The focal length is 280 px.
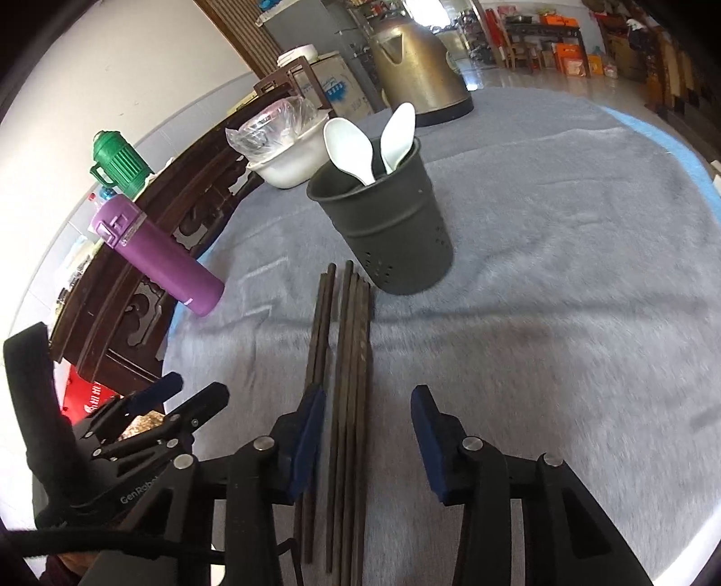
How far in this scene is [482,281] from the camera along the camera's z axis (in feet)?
0.61

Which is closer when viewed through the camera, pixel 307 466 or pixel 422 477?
pixel 307 466

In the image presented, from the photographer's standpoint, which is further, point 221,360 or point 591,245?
point 221,360

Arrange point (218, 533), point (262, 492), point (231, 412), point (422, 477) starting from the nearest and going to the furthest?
point (262, 492), point (422, 477), point (218, 533), point (231, 412)

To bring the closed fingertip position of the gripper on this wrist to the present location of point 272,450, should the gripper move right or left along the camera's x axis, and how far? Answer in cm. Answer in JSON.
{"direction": "left", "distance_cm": 2.9}

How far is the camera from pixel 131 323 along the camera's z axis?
388 mm

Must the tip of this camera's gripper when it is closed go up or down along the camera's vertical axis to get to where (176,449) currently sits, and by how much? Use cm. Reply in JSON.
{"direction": "down", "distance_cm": 2.9}

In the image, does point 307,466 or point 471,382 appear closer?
point 307,466

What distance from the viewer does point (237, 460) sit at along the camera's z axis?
0.07m

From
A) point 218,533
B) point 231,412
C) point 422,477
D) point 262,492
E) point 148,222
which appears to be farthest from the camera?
point 148,222

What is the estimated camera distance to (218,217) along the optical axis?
0.55 metres

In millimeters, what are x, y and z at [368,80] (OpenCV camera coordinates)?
(39, -2267, 1938)

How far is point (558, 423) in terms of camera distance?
117 millimetres

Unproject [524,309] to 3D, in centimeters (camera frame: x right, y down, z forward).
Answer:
(10.5, -0.5, 16.1)

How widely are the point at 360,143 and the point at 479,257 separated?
124mm

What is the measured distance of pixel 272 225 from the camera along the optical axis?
0.40 meters

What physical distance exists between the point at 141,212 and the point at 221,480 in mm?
366

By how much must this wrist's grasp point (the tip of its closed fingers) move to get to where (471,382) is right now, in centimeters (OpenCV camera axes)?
(6.3, 0.3, 2.5)

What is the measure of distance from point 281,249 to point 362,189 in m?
0.23

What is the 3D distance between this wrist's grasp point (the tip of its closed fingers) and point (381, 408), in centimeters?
4.9

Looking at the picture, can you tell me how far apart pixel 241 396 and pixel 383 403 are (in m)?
0.14

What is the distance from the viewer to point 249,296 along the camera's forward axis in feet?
1.04

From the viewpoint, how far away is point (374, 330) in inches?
8.11

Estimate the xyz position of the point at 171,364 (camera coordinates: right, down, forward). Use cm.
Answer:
(-28.6, 7.0, 33.4)

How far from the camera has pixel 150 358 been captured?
423mm

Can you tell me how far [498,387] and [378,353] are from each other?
0.09 m

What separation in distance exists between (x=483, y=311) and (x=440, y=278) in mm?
45
